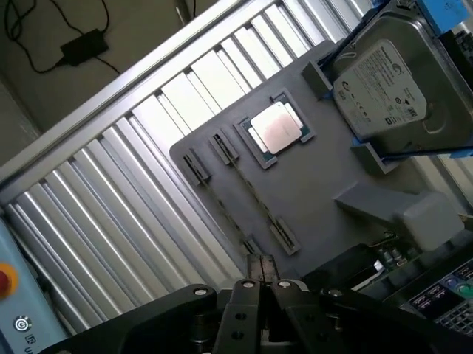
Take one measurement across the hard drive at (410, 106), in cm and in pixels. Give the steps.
Real size ≈ 9.8 cm
Edges: (361, 31), (438, 150)
Size in the image = sqrt((438 - 361)^2 + (150 - 31)^2) = 142 px
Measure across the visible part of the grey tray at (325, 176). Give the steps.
Real size ≈ 16.7 cm
Edges: (221, 228), (352, 138)
Size in the image = sqrt((352 - 221)^2 + (228 - 138)^2) = 159 px
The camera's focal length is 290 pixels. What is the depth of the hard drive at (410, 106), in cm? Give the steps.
Depth = focal length * real size / size in the image = 290 * 9.8 / 142 = 20.0 cm
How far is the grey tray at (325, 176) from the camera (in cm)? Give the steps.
Depth = focal length * real size / size in the image = 290 * 16.7 / 159 = 30.5 cm
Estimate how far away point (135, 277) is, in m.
0.324
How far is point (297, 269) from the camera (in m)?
0.307
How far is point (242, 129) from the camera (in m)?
0.294
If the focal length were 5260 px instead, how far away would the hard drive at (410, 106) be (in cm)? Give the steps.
Depth = focal length * real size / size in the image = 5260 * 9.8 / 142 = 363.0 cm
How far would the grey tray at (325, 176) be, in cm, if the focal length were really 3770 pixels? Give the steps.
Depth = focal length * real size / size in the image = 3770 * 16.7 / 159 = 396.0 cm
